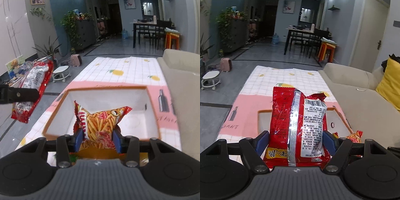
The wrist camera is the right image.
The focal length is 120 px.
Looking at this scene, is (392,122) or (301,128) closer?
(301,128)

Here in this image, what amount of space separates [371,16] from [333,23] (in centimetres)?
117.3

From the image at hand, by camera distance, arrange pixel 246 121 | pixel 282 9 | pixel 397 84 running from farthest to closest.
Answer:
pixel 282 9 > pixel 397 84 > pixel 246 121

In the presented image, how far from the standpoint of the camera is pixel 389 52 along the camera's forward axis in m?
1.249

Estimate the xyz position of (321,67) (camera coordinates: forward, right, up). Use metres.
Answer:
(2.690, 0.492, 0.742)

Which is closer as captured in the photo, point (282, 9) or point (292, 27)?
point (292, 27)

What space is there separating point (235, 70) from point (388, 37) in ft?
8.193

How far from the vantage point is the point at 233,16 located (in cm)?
212.4

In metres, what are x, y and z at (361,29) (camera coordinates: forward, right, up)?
(2.048, 1.339, 1.527)

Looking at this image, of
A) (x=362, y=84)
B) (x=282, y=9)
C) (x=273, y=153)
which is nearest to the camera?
(x=273, y=153)

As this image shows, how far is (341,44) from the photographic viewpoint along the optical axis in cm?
243.7

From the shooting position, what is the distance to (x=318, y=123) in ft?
0.467

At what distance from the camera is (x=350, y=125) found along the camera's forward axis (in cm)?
58.1

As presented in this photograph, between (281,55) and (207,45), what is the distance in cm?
190.9

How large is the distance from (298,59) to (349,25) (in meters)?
1.505

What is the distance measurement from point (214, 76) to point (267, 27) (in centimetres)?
477.4

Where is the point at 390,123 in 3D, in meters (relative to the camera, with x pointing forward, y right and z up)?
(0.623, 0.599, -0.146)

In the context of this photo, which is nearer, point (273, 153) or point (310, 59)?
point (273, 153)

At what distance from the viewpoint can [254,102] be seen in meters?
0.582

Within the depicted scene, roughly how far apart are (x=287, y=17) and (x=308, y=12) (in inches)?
35.04

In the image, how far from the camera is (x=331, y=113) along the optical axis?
0.472m

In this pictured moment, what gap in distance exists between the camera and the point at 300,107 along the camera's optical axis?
149mm

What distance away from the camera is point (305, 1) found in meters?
3.787
